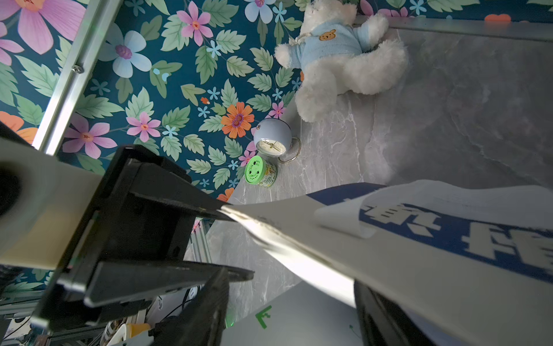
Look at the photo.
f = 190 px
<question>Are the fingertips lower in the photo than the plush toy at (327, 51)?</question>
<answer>Yes.</answer>
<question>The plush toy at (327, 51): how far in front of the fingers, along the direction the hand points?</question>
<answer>Roughly 34.9 cm.</answer>
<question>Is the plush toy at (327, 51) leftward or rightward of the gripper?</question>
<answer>I'm going with right.</answer>
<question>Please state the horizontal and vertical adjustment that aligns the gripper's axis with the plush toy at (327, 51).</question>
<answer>It's 7.3 cm right and 10.9 cm up.</answer>
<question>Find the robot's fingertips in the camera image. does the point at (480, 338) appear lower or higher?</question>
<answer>In the camera image, the point at (480, 338) appears lower than the robot's fingertips.</answer>
